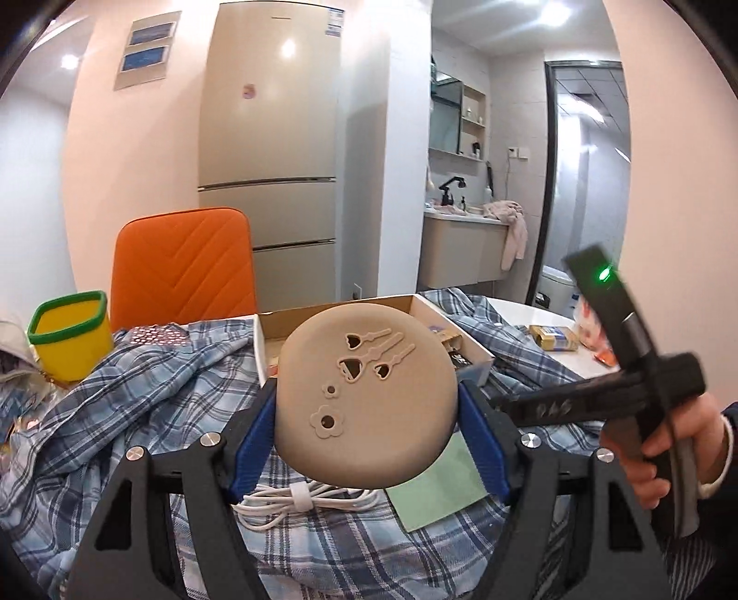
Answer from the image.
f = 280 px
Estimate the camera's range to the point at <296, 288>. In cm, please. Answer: 110.7 cm, roughly.
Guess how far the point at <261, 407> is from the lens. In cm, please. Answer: Around 8.9 cm.
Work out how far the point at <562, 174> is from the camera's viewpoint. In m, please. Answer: About 2.445 m from the camera.
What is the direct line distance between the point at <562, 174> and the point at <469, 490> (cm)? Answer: roughly 357.9 cm
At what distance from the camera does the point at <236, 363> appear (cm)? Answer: It's roughly 32.5 cm from the lens.
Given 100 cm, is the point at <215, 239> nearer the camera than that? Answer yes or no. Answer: yes
